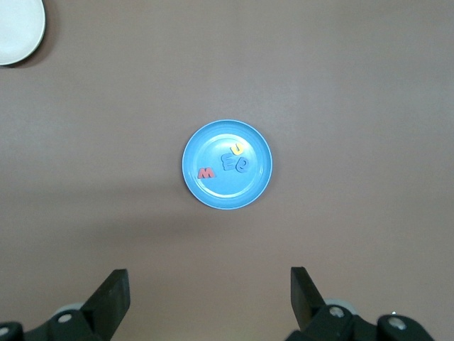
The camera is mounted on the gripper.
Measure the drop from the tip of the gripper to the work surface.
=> Around 46.4 cm
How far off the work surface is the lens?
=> Around 62.1 cm
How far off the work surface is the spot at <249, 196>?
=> Around 1.6 cm
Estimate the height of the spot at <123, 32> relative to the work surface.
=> Around 0.0 cm
